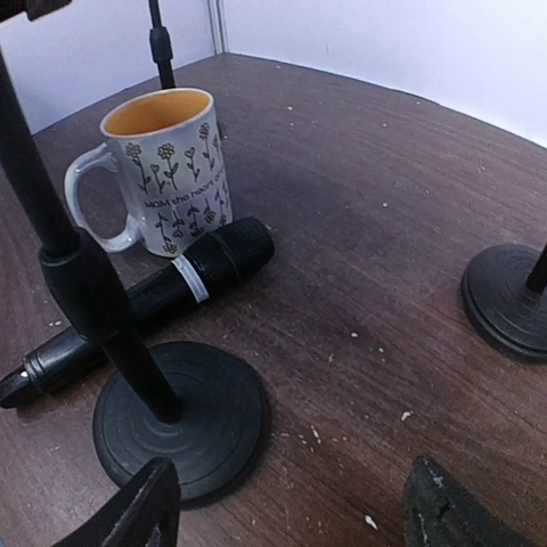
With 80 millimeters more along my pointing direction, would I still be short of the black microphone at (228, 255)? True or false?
True.
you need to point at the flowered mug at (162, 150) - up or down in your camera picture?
Up.
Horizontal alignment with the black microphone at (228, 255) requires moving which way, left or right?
Left.
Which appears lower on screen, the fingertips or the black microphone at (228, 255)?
The fingertips.
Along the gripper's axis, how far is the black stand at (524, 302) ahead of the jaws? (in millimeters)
About 153 millimeters.
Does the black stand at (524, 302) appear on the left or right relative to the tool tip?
Right.
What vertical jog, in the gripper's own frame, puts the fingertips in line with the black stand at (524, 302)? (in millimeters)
Down 32 millimeters.
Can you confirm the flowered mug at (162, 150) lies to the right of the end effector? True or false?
False.
